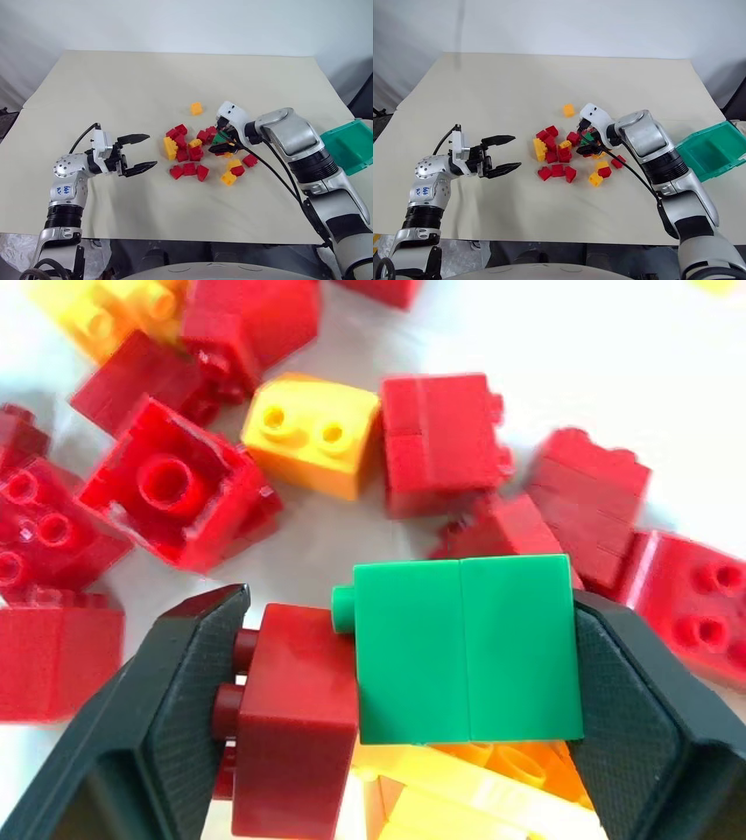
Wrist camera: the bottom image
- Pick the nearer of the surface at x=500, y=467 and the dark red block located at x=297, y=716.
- the dark red block located at x=297, y=716
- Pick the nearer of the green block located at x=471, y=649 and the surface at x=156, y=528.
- the green block located at x=471, y=649
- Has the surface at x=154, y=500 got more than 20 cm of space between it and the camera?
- no
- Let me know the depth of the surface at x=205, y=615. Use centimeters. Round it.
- 8 cm
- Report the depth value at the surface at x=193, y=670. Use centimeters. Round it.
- 7 cm
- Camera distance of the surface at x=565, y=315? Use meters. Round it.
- 0.15 m
